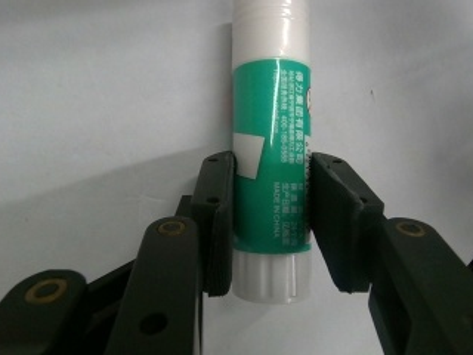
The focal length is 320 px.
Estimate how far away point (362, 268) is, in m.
0.076
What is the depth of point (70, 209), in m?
0.088
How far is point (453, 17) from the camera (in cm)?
20.3
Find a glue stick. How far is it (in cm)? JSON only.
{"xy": [269, 22], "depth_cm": 8.5}
